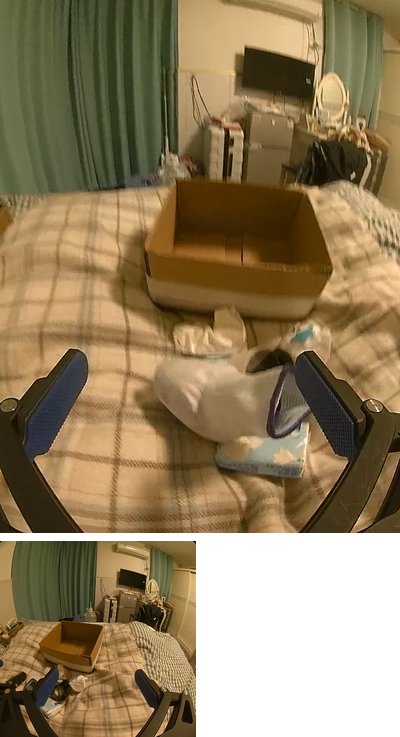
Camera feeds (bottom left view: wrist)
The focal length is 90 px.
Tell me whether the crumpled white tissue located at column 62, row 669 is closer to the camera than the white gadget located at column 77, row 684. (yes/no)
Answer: No
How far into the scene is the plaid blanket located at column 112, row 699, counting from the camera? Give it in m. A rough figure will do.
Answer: 0.19
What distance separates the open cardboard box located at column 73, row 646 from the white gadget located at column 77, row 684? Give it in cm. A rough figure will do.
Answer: 23
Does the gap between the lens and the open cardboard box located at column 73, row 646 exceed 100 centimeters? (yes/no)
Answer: No
